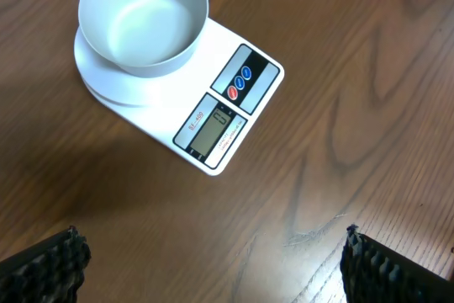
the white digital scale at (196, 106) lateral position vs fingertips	Left 21 mm
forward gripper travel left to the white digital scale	216 mm
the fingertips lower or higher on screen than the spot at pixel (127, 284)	Higher
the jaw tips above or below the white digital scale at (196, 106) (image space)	Below
